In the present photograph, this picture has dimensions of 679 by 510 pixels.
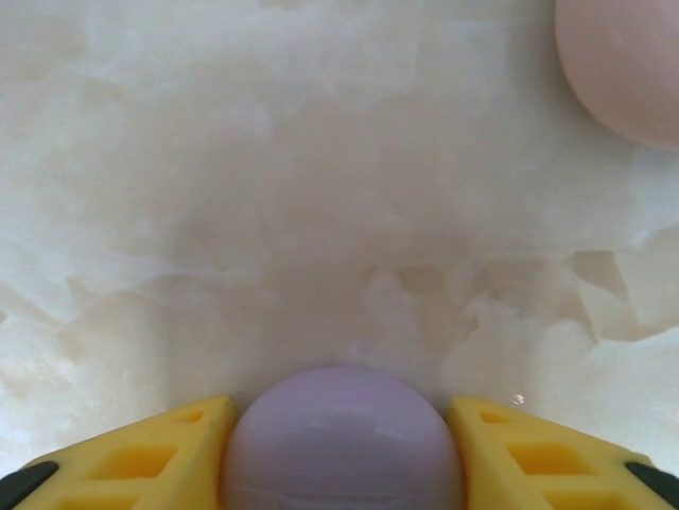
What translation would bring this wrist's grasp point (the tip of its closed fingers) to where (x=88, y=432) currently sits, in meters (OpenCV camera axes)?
(-0.059, 0.005, 0.002)

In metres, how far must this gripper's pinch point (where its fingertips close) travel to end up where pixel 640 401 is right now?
0.067

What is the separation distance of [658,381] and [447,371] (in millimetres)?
48

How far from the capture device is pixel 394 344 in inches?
3.56

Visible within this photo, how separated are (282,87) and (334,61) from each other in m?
0.011

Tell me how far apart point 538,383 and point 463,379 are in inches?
0.67

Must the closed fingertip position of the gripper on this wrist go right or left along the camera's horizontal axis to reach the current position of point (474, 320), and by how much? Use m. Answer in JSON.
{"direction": "right", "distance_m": 0.028}

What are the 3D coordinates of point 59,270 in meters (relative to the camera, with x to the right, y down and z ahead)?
(-0.059, 0.002, 0.087)

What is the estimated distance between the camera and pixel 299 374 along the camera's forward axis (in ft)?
0.285

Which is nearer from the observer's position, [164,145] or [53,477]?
[53,477]

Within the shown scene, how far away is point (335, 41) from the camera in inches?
3.05

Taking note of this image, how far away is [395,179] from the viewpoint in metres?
0.083

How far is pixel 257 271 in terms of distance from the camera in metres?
0.087

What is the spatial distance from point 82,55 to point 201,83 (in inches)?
0.90

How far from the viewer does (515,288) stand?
3.45 inches

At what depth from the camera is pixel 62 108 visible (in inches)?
3.16

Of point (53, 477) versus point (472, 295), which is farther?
point (472, 295)

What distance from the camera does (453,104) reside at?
0.080 meters

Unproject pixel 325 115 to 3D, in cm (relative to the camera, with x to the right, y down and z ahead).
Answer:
(-0.3, -2.8, 8.0)

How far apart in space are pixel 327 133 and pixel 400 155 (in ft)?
0.049

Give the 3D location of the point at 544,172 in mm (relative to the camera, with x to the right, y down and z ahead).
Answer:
(41, -17, 82)

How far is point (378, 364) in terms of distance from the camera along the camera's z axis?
0.092 m

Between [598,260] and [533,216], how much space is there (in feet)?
0.057

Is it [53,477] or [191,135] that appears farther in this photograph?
[191,135]
